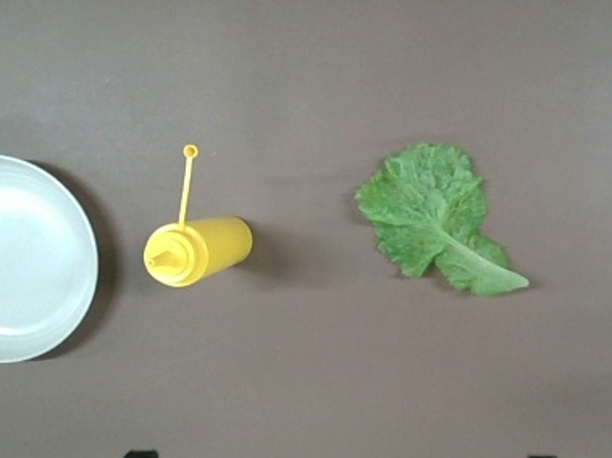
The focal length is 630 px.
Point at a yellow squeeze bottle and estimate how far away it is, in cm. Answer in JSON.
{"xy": [186, 252], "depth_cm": 45.0}
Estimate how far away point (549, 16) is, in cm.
57.5
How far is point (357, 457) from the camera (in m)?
0.615
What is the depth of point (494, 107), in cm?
58.4
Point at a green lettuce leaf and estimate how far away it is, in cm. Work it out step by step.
Location: (423, 200)
Edges: (401, 152), (463, 289)
Span in pixels = sqrt((463 - 401)**2 + (289 - 152)**2) = 150 px
True span ~ 13.9 cm
Distance from the camera = focal length * true span / span in pixels = 630 * 13.9 / 150 = 58.4 cm
